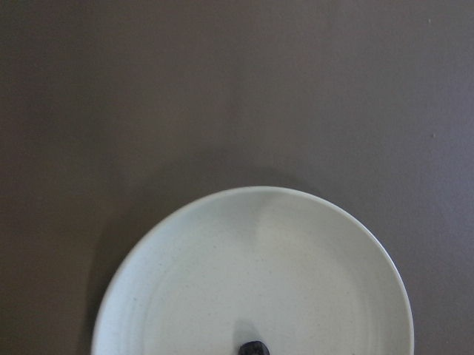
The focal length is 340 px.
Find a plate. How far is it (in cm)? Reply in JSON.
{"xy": [267, 264], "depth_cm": 24.0}
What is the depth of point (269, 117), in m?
0.249
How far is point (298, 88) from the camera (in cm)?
25.2
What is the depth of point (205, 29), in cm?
24.4
